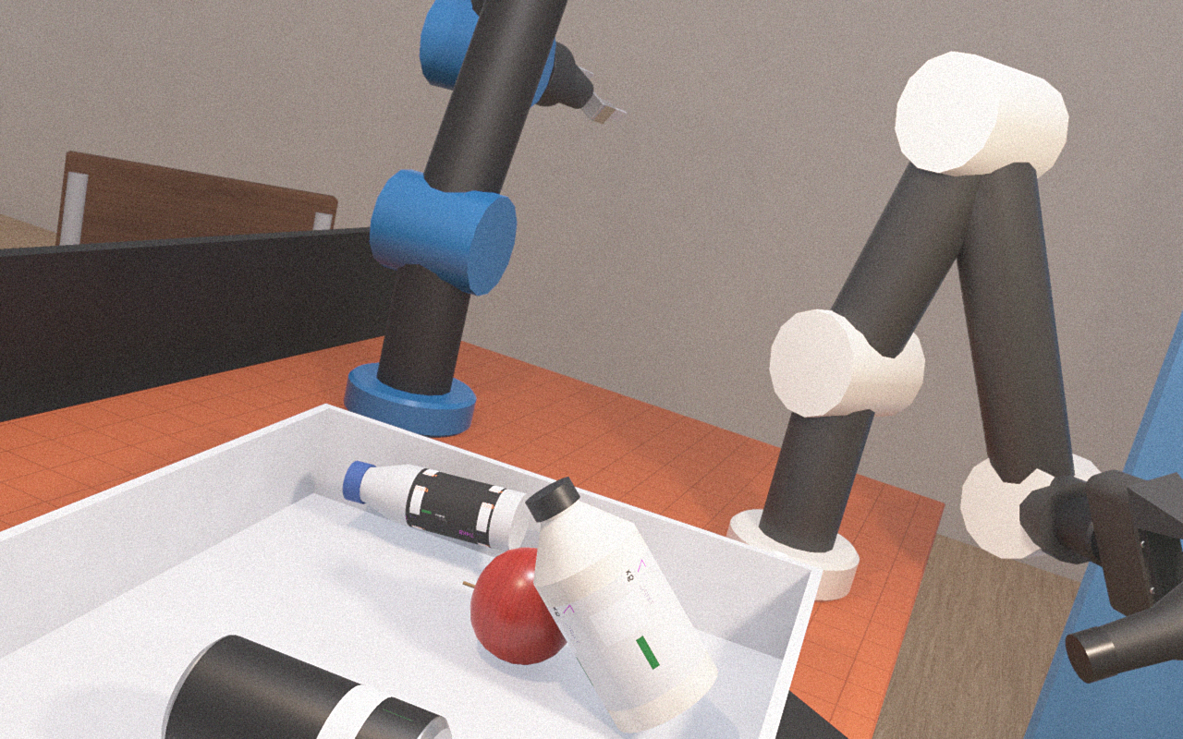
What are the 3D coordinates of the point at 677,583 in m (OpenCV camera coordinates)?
(0.063, 0.155, 0.828)

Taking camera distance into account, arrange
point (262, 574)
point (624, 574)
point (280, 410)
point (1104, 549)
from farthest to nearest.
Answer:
point (280, 410)
point (1104, 549)
point (262, 574)
point (624, 574)

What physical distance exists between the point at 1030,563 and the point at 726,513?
2851 mm

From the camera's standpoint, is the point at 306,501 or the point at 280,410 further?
the point at 280,410

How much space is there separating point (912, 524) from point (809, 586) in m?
0.466

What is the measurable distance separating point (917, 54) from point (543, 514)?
3198mm

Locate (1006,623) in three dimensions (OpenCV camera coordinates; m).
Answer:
(1.125, 0.688, 3.093)

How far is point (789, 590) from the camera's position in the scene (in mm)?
805

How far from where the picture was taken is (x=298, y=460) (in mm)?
862

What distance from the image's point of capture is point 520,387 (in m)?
1.344

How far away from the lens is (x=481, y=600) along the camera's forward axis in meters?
0.698

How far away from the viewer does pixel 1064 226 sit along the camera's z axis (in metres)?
3.423

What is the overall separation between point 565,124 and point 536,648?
11.150ft

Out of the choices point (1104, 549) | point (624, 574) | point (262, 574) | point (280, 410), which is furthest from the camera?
point (280, 410)

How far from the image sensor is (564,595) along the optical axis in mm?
644

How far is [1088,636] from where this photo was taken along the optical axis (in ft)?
2.228

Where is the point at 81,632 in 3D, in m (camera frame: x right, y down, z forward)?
(-0.288, 0.149, 0.644)

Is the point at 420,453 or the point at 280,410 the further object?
the point at 280,410

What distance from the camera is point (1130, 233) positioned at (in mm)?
3362

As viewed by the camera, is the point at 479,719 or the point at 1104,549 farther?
the point at 1104,549

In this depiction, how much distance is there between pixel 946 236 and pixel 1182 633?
1.061 feet

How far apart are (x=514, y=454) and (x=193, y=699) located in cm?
60.5

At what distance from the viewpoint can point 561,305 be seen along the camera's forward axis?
4.043 m
